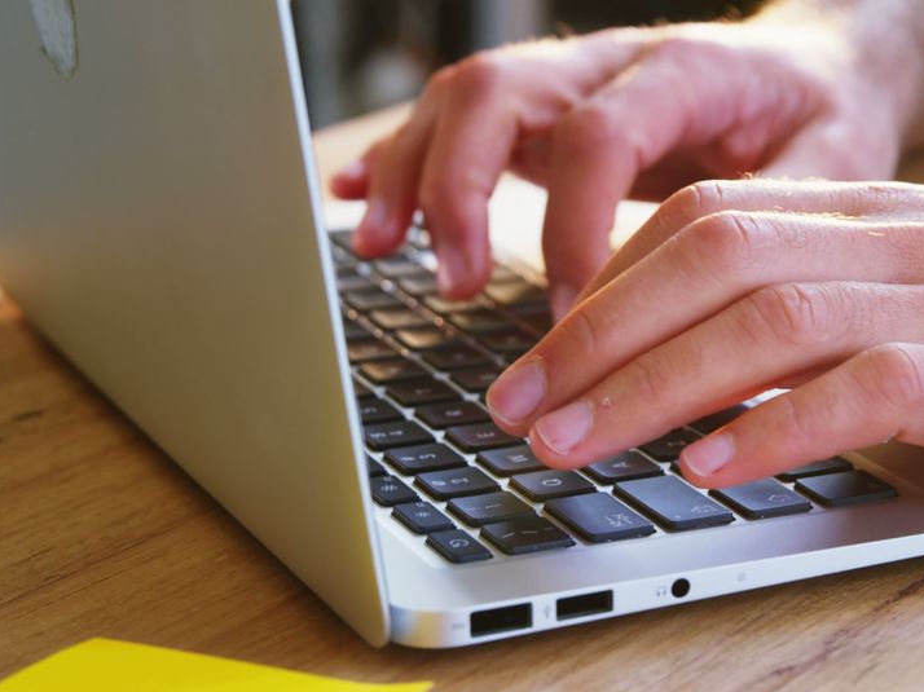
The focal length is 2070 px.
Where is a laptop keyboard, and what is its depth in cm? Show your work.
Position in the image: (495, 466)
Endpoints: (348, 352), (885, 498)
Size in pixels = sqrt((885 - 348)^2 + (498 - 352)^2) = 556 px
Real size ≈ 12.9 cm
Distance from the camera = focal length * real size / size in pixels = 2070 * 12.9 / 556 = 48.0 cm
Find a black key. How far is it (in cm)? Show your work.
Position in the image: (674, 503)
Endpoints: (616, 486), (731, 521)
Size in pixels = sqrt((731 - 616)^2 + (521 - 486)^2) = 120 px
Real size ≈ 2.6 cm
Distance from the camera = focal length * real size / size in pixels = 2070 * 2.6 / 120 = 44.9 cm
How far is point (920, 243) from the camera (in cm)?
49.2
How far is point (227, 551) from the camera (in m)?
0.465
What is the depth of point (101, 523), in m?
0.482
